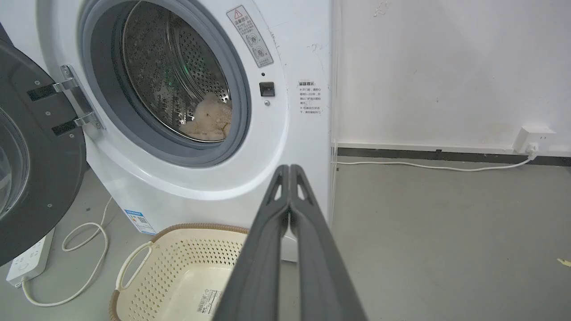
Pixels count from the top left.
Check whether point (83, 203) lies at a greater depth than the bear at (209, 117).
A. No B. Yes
B. Yes

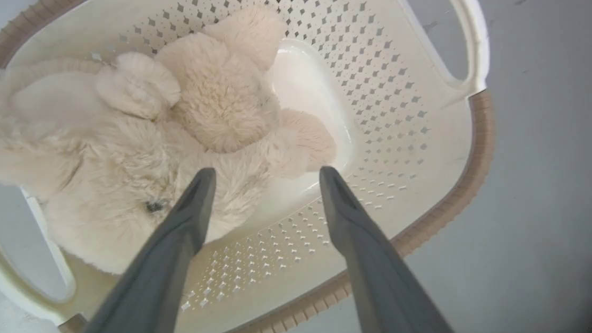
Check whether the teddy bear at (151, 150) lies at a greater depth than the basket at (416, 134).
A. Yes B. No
B. No

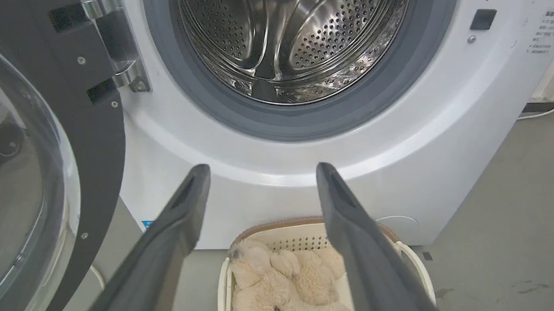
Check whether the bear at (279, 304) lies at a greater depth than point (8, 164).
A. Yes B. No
A. Yes

